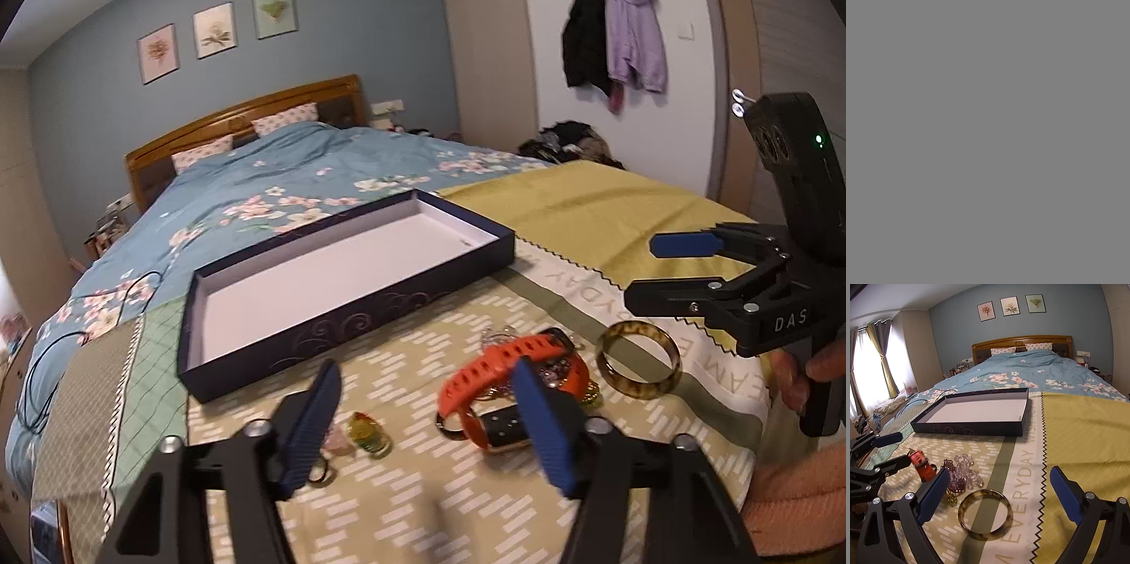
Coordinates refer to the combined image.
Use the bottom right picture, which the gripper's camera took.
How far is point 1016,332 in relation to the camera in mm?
1879

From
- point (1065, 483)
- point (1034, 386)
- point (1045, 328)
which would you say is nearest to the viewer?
point (1065, 483)

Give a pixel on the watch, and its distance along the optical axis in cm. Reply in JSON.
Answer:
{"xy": [923, 465], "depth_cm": 14.7}

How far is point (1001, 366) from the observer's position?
1199 mm

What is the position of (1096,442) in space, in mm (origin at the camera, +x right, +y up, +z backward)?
(180, -28, -168)

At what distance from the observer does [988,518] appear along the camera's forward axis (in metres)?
0.118

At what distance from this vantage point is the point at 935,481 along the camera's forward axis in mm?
87

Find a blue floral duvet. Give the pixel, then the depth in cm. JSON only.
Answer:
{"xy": [1030, 374], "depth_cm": 93.9}

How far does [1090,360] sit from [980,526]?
261.2 centimetres

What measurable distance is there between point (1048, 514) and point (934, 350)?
3.279 meters

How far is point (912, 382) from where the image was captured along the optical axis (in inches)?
88.30

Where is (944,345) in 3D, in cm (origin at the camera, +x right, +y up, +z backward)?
(-103.8, 176.4, -246.2)

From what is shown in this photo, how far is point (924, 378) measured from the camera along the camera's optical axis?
94.30 inches

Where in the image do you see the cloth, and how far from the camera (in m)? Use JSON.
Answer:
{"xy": [1095, 434], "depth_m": 0.183}

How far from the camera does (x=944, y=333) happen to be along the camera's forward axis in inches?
89.99

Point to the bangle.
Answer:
(985, 515)

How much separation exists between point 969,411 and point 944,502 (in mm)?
257

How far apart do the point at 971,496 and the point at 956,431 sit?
15.3cm

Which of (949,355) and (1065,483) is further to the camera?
(949,355)

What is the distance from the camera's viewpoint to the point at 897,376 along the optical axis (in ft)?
6.871

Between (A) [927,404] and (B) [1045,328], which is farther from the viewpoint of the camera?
(B) [1045,328]
